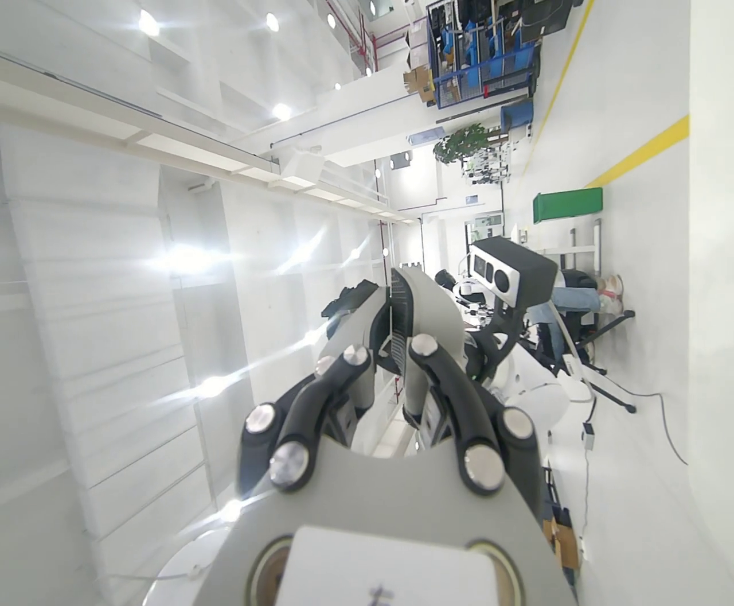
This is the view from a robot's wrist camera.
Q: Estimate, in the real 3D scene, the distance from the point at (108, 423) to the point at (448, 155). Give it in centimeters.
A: 700.5 centimeters.
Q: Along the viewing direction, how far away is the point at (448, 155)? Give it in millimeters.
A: 5273 millimeters.
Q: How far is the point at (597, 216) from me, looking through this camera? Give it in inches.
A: 83.0 inches.
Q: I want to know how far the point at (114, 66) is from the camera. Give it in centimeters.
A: 305.6 centimeters.
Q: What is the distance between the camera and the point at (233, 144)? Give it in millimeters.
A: 4594 millimeters.
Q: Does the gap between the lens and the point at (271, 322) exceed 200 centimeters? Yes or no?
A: Yes.
